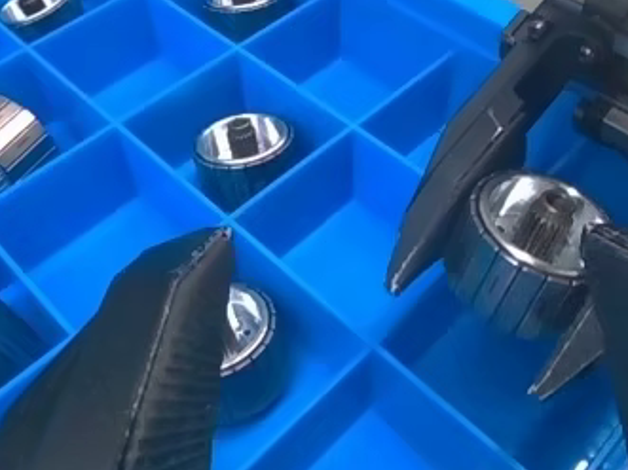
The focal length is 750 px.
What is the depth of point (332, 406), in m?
0.19
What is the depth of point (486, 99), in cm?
18.4
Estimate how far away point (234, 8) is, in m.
0.30
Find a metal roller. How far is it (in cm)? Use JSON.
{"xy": [513, 262], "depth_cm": 16.0}
